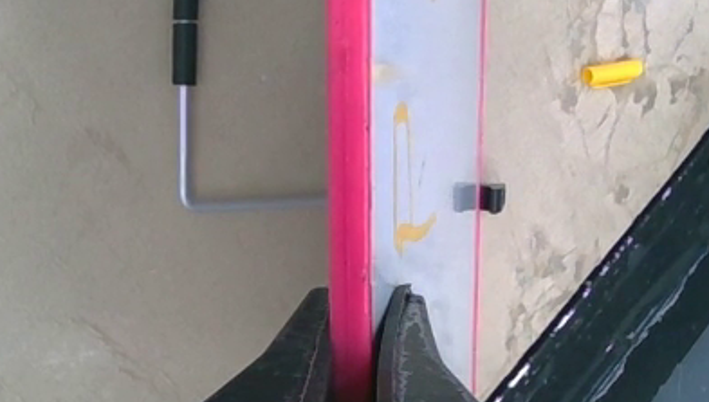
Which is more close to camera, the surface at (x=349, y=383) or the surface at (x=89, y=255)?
The surface at (x=349, y=383).
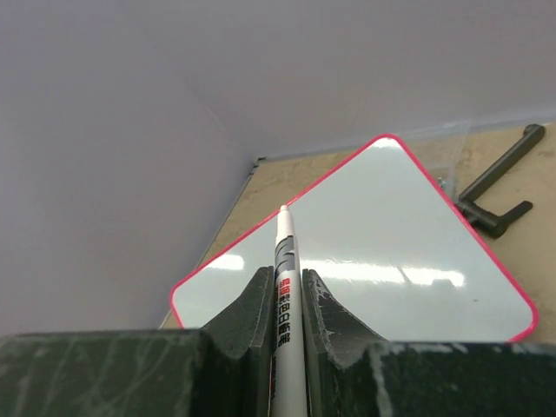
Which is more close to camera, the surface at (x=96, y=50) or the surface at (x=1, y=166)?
The surface at (x=1, y=166).
